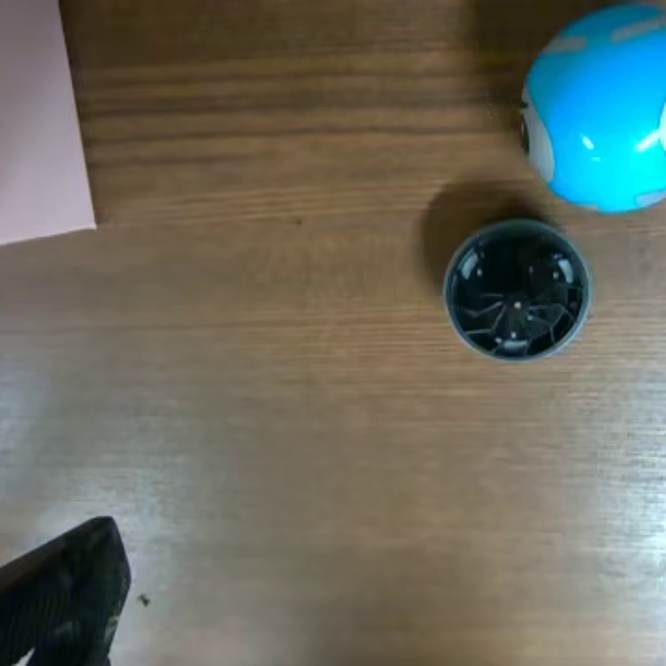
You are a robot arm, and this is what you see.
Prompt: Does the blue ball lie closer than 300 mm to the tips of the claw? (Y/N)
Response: Y

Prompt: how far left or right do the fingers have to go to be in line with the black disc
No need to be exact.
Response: The left-right offset of the black disc with respect to the end effector is 35 mm right.

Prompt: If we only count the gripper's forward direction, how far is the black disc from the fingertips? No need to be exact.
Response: The forward distance from the fingertips along the gripper's axis to the black disc is 128 mm.

